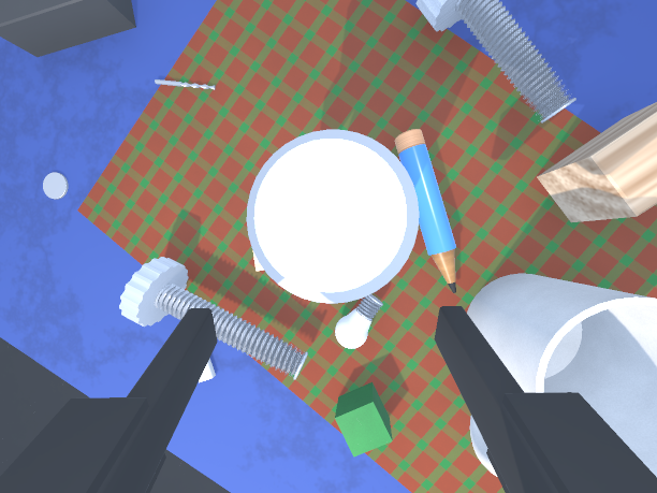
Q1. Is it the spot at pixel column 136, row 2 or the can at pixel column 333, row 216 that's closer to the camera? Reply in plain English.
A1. The can at pixel column 333, row 216 sits closer.

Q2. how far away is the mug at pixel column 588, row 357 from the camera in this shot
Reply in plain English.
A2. It's roughly 190 mm from the lens.

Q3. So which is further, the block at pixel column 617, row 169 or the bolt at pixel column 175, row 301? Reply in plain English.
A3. The bolt is further away.

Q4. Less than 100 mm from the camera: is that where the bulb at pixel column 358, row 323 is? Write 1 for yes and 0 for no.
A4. 0

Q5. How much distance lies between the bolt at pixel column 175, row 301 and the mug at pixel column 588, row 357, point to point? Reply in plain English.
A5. About 270 mm.

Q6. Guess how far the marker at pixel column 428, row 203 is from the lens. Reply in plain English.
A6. Maybe 197 mm.

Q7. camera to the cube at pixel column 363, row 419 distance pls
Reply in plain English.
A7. 195 mm or so.

